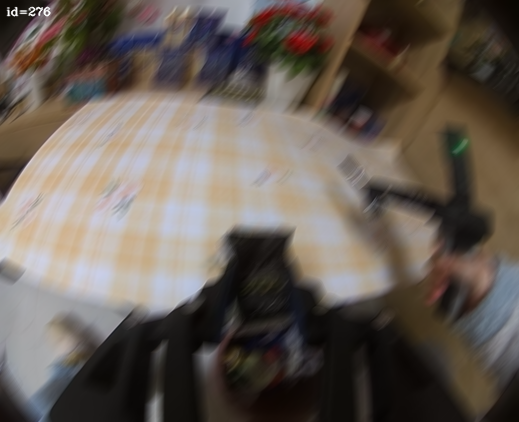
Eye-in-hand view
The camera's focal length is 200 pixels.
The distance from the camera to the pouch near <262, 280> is 116 millimetres.
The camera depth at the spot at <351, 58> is 666 millimetres.
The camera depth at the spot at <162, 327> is 65 millimetres.
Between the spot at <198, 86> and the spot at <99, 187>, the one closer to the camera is the spot at <99, 187>.
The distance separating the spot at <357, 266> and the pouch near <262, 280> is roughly 221 millimetres.
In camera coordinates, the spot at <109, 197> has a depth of 223 millimetres.
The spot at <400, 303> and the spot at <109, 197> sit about 1072 millimetres from each other.
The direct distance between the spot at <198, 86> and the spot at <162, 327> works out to 843 millimetres.
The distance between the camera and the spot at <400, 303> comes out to 685 millimetres.
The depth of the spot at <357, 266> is 273 millimetres.
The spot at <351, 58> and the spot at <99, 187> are 1092 millimetres apart.
